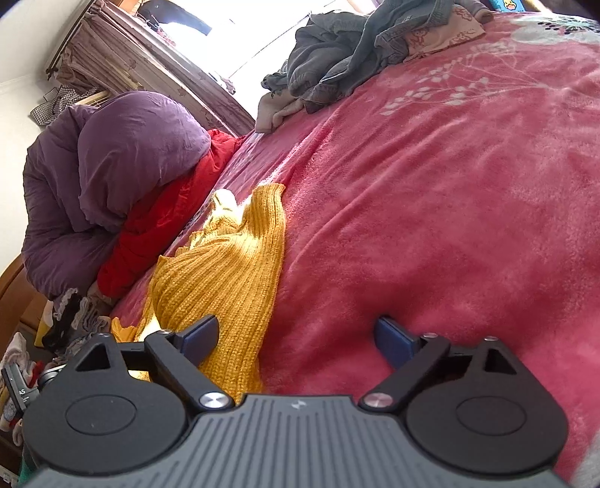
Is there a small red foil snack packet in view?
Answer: No.
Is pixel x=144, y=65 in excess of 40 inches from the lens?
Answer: Yes.
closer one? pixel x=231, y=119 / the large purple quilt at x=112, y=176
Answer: The large purple quilt at x=112, y=176.
